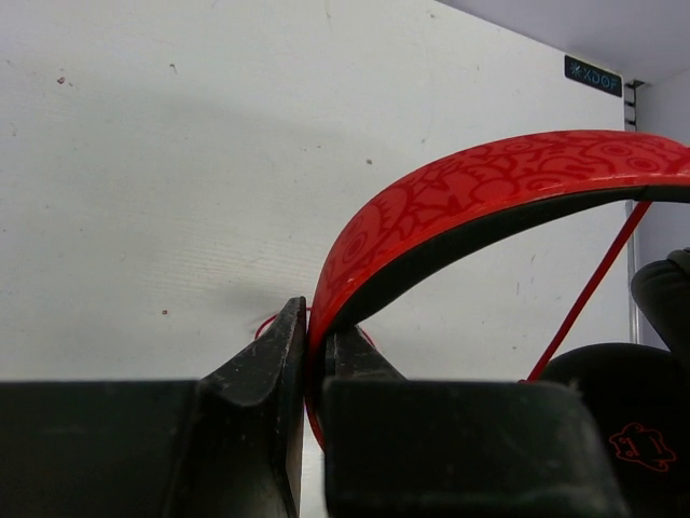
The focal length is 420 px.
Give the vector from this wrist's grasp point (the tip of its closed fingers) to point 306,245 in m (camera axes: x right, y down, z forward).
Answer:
(-0.024, -0.034, 0.262)

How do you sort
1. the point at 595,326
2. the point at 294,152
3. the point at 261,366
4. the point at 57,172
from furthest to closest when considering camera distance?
the point at 595,326, the point at 294,152, the point at 57,172, the point at 261,366

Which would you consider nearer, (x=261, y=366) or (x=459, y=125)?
(x=261, y=366)

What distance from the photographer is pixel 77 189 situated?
0.347m

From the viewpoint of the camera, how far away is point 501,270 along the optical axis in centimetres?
48.9

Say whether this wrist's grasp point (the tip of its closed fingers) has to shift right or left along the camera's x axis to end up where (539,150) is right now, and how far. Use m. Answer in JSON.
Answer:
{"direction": "right", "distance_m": 0.053}

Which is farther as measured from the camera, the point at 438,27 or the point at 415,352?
the point at 438,27

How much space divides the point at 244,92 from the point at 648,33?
518mm

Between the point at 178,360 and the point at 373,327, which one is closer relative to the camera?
the point at 178,360

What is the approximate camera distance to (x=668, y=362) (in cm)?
15.1

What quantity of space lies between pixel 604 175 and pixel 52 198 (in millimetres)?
384

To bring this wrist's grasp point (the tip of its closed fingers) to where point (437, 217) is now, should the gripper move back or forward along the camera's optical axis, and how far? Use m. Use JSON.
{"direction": "back", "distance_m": 0.052}

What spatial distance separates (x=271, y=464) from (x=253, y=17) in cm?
45.2

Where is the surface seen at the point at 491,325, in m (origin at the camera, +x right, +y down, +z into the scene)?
(0.174, 0.070, 0.476)

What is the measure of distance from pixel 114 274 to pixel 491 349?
1.273 feet

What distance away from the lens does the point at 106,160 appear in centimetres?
35.7

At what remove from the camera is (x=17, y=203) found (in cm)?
33.2

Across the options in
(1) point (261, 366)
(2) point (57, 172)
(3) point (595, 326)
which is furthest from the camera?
(3) point (595, 326)

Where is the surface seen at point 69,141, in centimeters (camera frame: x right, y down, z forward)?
(-22.3, -10.1, 34.9)

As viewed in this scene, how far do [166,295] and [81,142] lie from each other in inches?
5.74

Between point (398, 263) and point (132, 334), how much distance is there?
314mm

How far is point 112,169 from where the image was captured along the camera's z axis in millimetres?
358

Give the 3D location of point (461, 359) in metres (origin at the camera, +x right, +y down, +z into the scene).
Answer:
(0.136, 0.105, 0.458)

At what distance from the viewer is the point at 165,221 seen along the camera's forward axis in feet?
1.210

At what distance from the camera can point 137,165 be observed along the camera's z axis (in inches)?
14.38

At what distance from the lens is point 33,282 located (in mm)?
330

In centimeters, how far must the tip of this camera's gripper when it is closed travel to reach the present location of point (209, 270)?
25.3
